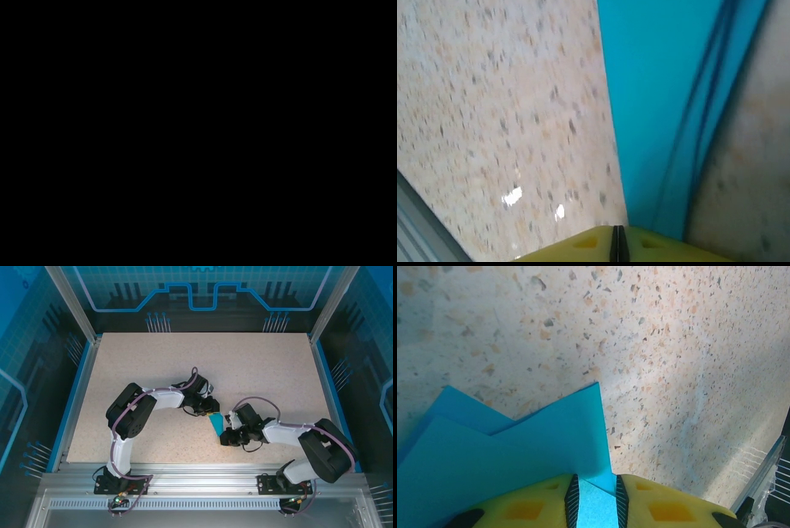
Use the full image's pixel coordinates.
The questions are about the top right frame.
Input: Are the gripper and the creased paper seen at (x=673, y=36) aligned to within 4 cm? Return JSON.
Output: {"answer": false}
